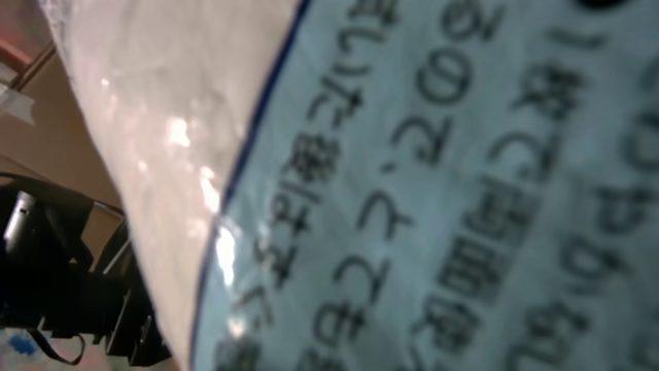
For my depth test, please say which of the spot at (15, 169) and the spot at (22, 244) is the farther object. Tell me briefly. That would be the spot at (15, 169).
Does the spot at (73, 248) or the spot at (25, 349) sit farther from the camera? Tell me briefly. That would be the spot at (25, 349).
Along the viewing direction, how far away is the spot at (134, 300)? Tell me briefly. 31.4 centimeters or so.
Q: distance between the spot at (25, 349) and the spot at (22, 244)? Tell me briefly. About 78.3 centimeters apart.
How far is the spot at (36, 158) located from the spot at (15, 169)? Tell me briefly. It's about 5.4 centimeters.
What distance separates the spot at (73, 248) from the spot at (73, 255)? Tell me briefly. Looks like 0.6 centimeters.
Work out how far the spot at (73, 255) is from the camera's viewpoint. Tell me briefly. Its depth is about 30.6 centimeters.
